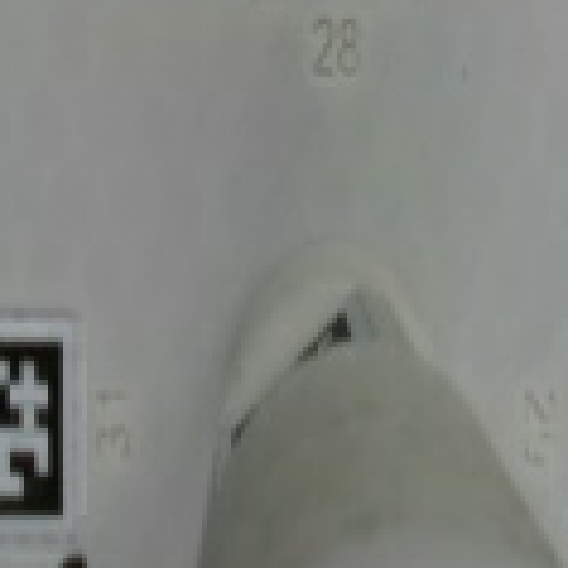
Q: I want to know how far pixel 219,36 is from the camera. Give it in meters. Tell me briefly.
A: Relative to the camera, pixel 219,36 sits at a depth of 0.149 m.
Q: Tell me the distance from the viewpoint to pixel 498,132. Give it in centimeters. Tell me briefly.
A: Relative to the camera, pixel 498,132 sits at a depth of 14.9 cm.
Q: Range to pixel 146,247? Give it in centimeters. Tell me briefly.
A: Seen from the camera, pixel 146,247 lies at a depth of 15.2 cm.
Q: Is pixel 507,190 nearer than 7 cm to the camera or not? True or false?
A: False.
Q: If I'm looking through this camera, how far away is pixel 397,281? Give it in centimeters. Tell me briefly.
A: The z-distance from the camera to pixel 397,281 is 15.2 cm.
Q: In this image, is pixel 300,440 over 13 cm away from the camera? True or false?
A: False.
